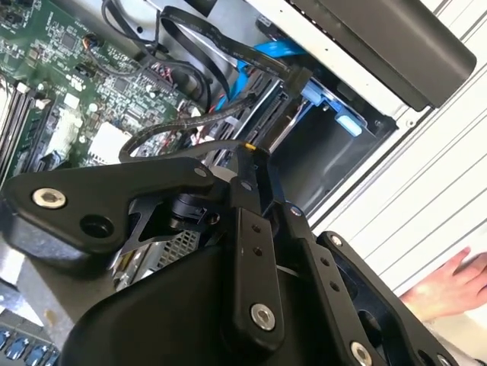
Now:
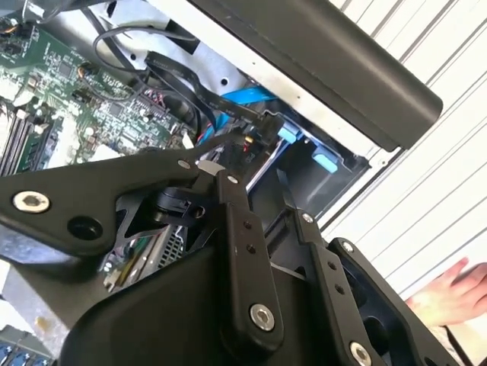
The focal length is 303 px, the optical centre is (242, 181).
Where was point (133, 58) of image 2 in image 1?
[140, 31]
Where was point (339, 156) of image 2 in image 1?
[363, 120]
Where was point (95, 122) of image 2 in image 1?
[99, 98]
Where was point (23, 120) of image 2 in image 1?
[24, 95]
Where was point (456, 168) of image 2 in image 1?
[466, 151]
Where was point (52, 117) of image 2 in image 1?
[54, 92]
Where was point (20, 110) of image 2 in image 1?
[20, 84]
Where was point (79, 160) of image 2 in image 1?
[81, 139]
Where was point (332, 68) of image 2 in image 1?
[363, 17]
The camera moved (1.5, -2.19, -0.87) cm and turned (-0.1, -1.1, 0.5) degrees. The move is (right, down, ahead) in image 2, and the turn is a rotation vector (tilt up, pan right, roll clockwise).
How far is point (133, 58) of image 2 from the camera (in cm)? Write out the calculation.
Match in image 1: (140, 31)
Lens distortion: small
Corrected for the turn = (140, 31) rotated by (0.1, 1.1, -0.5) degrees = (145, 32)
Disparity in y = 32 - 58 = -26 px
Pixels from centre = 32 - 181 = -149 px
Depth = (focal length * move down - pixels from centre * move ahead) / disparity = (303 * (-2.19) - (-149) * (-0.87)) / (-26) = (-663.57 - 129.63) / (-26) = -793.2 / (-26) = 30.5 cm
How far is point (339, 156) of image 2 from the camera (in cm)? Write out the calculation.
Match in image 1: (363, 120)
Lens distortion: small
Corrected for the turn = (363, 120) rotated by (0.1, 1.1, -0.5) degrees = (369, 118)
Disparity in y = 118 - 156 = -38 px
Pixels from centre = 118 - 181 = -63 px
Depth = (focal length * move down - pixels from centre * move ahead) / disparity = (303 * (-2.19) - (-63) * (-0.87)) / (-38) = (-663.57 - 54.81) / (-38) = -718.38 / (-38) = 18.9 cm
